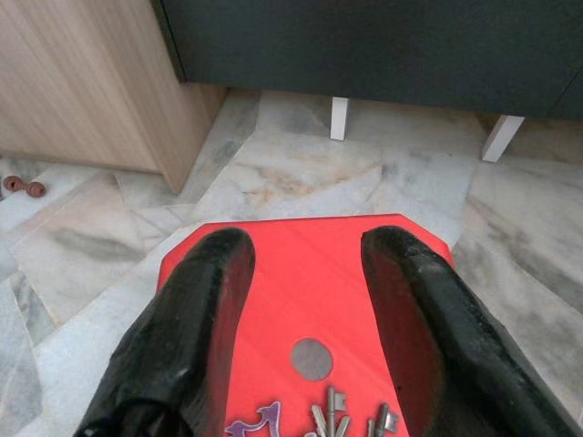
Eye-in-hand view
Tell me: the spot at (x=17, y=68) or the spot at (x=458, y=299), which is nearer the camera?
Looks like the spot at (x=458, y=299).

Tell me how far into the scene the spot at (x=174, y=64) sits, measured from the camera.
That's 813 millimeters.

please estimate depth for the spot at (x=34, y=55)
Close to 649 millimeters.

Does the spot at (x=27, y=246) appear closer to the camera than the spot at (x=29, y=86) in this picture? True or false?
false

Please estimate how far the spot at (x=17, y=68) lies from the spot at (x=28, y=150).
Approximately 298 millimeters.

How far off is the spot at (x=28, y=150) from whoever took this picture?
About 920 millimeters from the camera.

how far the spot at (x=27, y=246) from the spot at (x=174, y=64)
Straight line: 563 millimeters.

